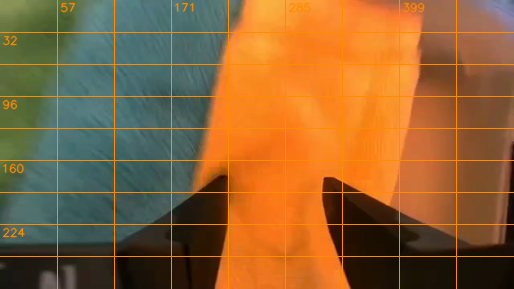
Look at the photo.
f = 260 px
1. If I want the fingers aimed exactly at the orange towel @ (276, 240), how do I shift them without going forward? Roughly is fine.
left by 3 mm, down by 12 mm
